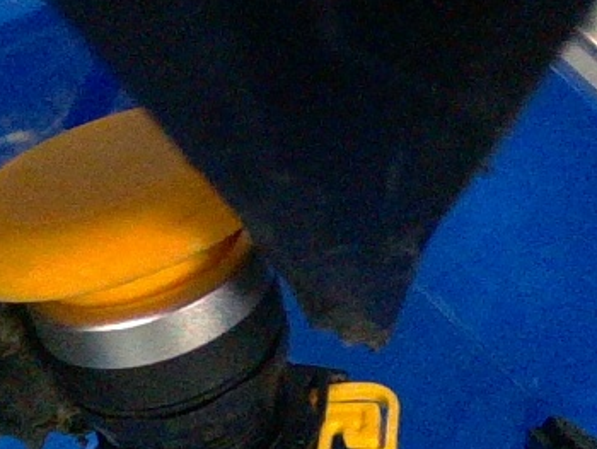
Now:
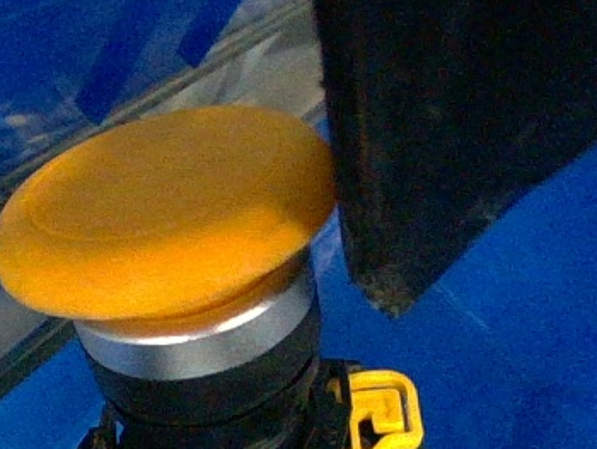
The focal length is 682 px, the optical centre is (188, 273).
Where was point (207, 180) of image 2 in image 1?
moved
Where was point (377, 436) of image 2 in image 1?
on the gripper
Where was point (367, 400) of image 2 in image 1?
on the gripper
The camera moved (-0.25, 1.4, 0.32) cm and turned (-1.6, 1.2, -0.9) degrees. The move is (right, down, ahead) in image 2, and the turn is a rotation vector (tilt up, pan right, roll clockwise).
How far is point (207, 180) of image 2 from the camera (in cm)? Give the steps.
Match in image 1: it moved, so can't triangulate
Estimated depth ≈ 7.2 cm
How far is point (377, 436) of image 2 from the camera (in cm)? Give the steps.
Match in image 1: it moves with the camera, so can't triangulate
Estimated depth ≈ 8.5 cm
